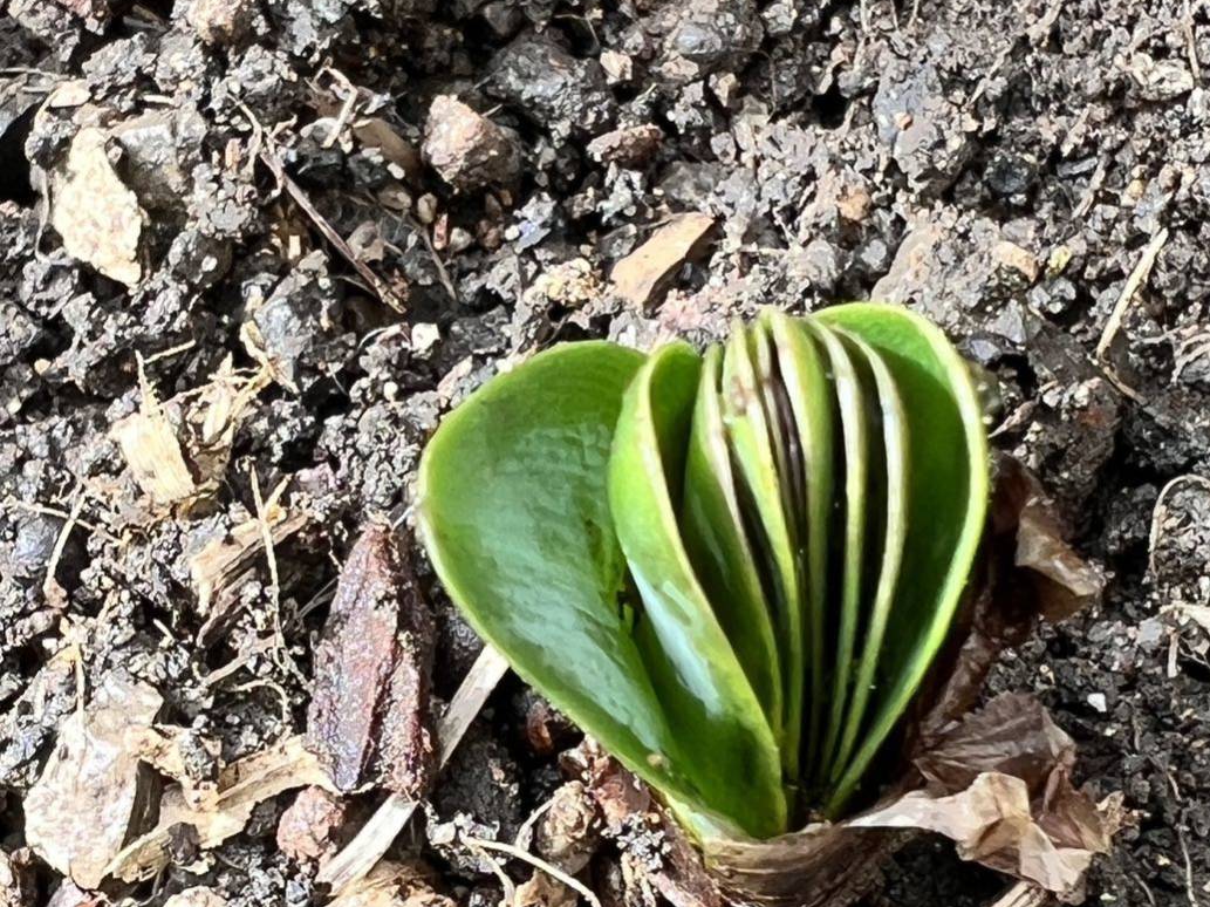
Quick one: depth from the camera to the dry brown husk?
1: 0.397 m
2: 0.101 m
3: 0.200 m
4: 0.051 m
3
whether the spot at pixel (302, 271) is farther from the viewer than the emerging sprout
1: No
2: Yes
2
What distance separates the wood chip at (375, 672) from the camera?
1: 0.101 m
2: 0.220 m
2
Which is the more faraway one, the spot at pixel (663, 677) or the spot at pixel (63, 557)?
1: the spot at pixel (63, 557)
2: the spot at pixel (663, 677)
1
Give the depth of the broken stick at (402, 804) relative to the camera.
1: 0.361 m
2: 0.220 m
2
